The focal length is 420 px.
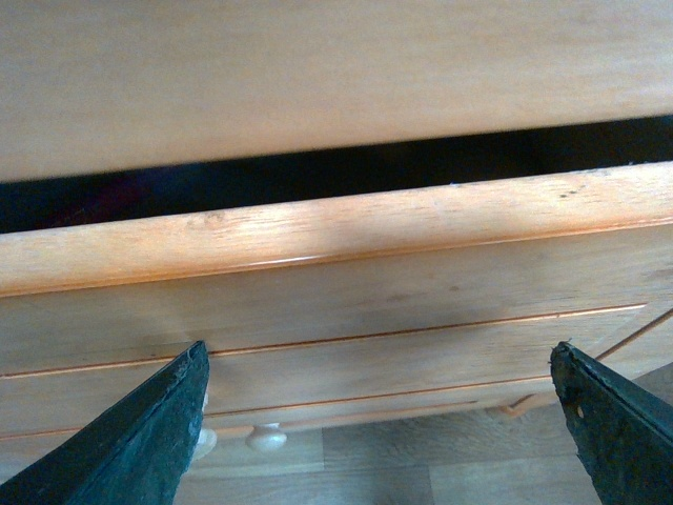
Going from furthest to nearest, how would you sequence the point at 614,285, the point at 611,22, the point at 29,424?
the point at 29,424
the point at 614,285
the point at 611,22

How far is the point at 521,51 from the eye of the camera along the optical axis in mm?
63

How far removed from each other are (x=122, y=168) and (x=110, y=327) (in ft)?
0.115

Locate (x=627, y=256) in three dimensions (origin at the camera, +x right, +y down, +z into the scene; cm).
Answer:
(5.7, 0.0, 8.1)

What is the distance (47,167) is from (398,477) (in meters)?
0.428

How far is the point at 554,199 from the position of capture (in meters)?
0.070

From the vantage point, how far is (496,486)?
40.3 centimetres

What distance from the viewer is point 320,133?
7.1 cm

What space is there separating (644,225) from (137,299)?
0.093 metres

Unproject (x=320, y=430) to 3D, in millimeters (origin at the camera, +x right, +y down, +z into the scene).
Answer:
(-18, 182, 440)

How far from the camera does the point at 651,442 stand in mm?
70

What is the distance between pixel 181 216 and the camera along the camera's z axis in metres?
0.071

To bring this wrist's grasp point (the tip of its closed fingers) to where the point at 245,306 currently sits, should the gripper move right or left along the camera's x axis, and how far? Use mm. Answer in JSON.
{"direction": "left", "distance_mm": 26}

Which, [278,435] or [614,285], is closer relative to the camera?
[614,285]

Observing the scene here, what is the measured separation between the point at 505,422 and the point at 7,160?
0.468m

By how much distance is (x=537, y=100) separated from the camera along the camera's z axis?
0.070 meters

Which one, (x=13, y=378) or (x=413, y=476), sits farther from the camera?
(x=413, y=476)

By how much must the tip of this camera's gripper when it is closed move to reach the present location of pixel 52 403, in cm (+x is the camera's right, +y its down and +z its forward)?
(-9.3, 2.1, 2.4)

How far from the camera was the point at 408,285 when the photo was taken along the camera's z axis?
7.9cm

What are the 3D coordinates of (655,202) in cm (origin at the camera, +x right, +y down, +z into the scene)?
(5.5, -1.0, 7.1)

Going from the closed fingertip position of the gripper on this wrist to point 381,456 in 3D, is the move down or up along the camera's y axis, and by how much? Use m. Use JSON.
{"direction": "down", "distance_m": 0.179}

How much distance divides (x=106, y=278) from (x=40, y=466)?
0.030 m

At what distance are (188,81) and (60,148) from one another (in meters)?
0.026

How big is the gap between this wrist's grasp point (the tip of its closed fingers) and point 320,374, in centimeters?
3.1

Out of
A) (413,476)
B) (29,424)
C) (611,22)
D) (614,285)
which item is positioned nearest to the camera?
(611,22)

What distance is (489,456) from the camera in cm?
41.7
